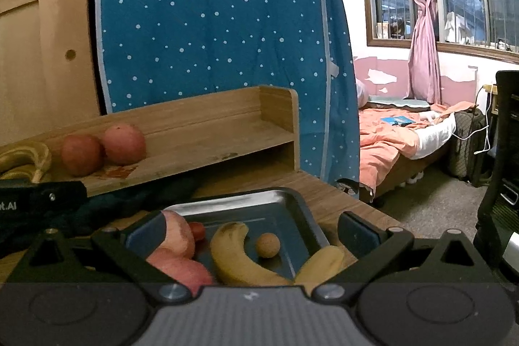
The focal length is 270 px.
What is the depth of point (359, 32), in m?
2.51
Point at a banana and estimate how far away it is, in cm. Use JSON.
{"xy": [235, 269], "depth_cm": 22.5}
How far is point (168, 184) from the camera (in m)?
0.37
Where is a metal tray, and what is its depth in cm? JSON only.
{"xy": [280, 211], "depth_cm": 34.7}
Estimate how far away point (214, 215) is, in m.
0.35
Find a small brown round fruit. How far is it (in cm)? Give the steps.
Pixel: (268, 246)
Endpoints: (268, 232), (268, 258)
Size in the image = 258 − 232 = 26 px
True size ≈ 2.7 cm
Depth = focal length × true size ÷ size in the image = 270 × 2.7 ÷ 26 = 28.0 cm
